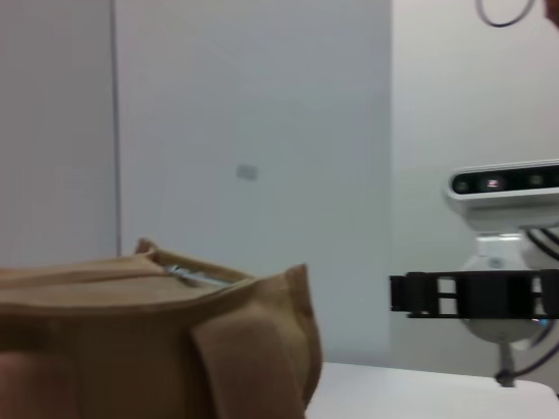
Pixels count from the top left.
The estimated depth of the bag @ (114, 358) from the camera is 237 mm.
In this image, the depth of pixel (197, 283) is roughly 297 mm.
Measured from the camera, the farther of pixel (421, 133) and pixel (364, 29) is pixel (421, 133).
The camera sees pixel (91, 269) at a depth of 278 mm.
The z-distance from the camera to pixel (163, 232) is 892 mm.
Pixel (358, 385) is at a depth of 757 mm.
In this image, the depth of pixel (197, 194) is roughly 880 mm.
